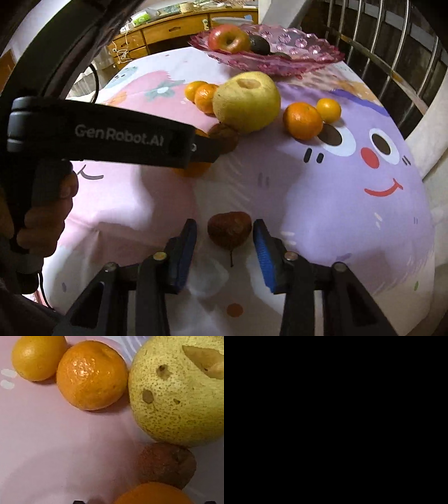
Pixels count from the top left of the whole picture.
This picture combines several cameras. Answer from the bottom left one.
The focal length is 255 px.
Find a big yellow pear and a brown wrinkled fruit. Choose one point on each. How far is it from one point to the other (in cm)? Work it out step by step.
Big yellow pear: at (186, 384), depth ≈ 11.1 cm
Brown wrinkled fruit: at (167, 465), depth ≈ 12.7 cm
Offset in the image plane ≈ 3.8 cm
Depth offset = 12.7 − 11.1 = 1.6 cm
Distance = √(offset in the image plane² + depth offset²) = √(3.8² + 1.6²) = 4.1 cm
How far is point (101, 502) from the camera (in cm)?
13.4
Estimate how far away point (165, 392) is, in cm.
11.2
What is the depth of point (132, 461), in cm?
14.9
